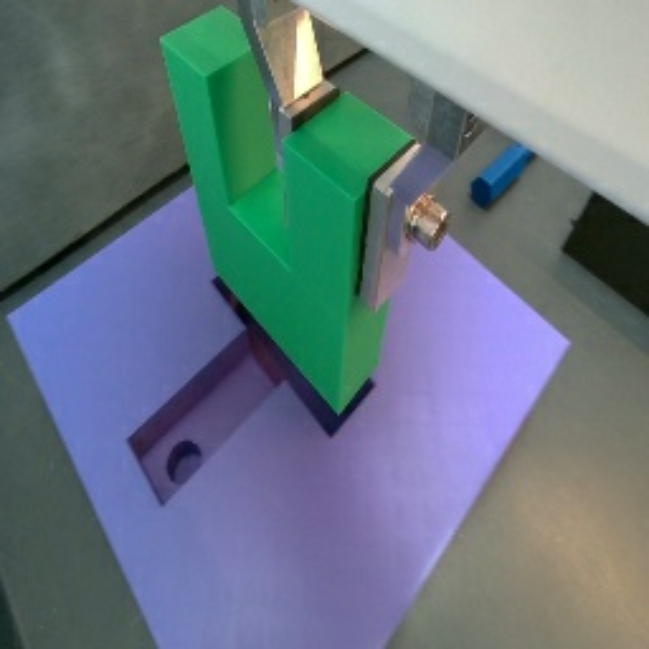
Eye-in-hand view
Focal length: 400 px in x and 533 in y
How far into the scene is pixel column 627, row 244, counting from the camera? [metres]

0.291

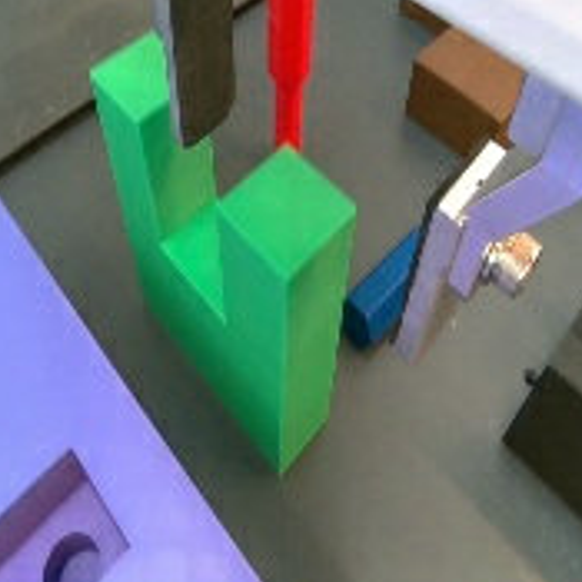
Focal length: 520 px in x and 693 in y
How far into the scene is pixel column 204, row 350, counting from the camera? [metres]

0.223

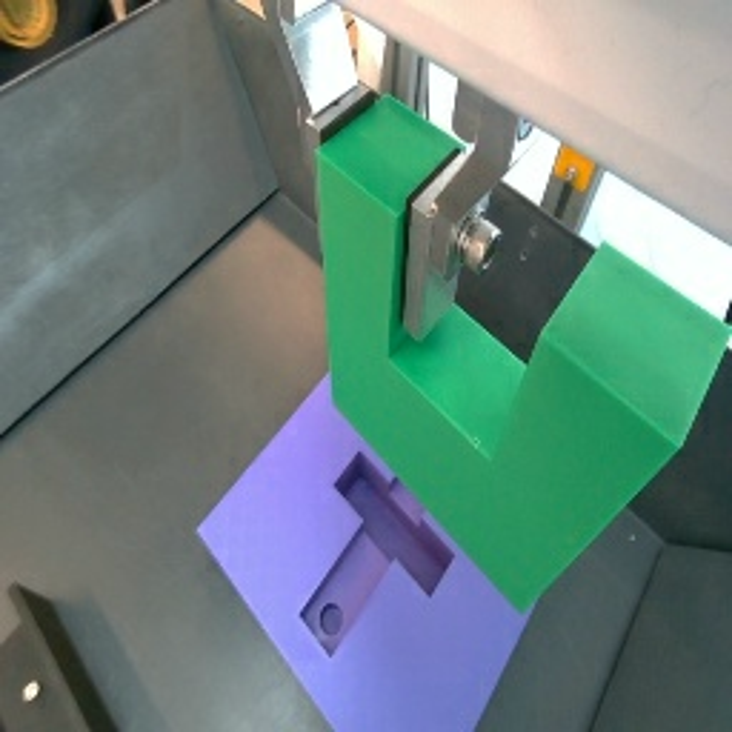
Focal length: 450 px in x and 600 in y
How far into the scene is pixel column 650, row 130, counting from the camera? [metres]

0.061

